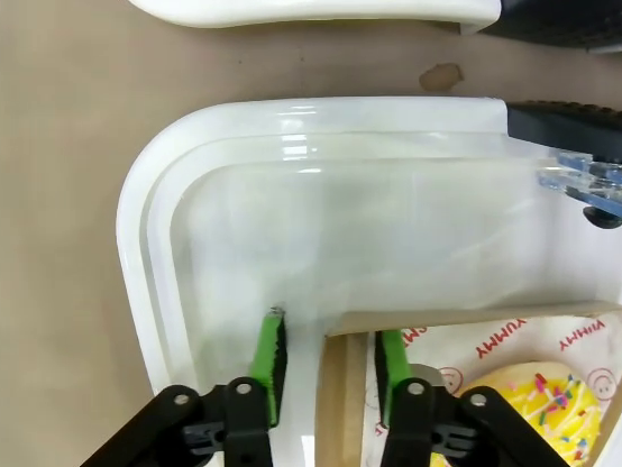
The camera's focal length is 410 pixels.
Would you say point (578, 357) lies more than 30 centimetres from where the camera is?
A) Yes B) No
B) No
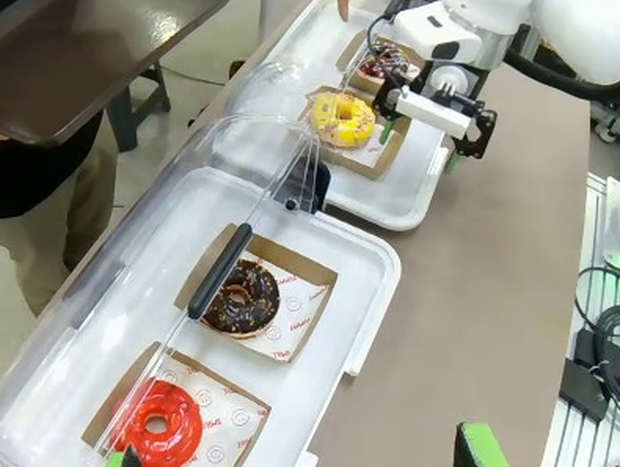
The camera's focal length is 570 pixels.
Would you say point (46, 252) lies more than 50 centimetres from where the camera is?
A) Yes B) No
A) Yes
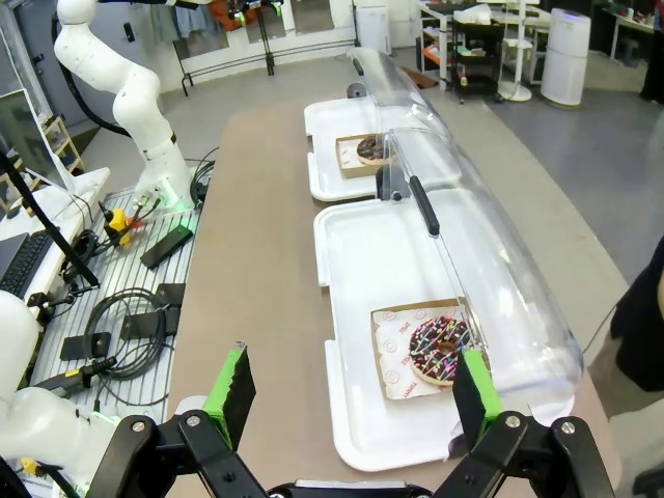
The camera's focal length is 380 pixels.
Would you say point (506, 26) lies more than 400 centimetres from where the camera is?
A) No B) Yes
A) No
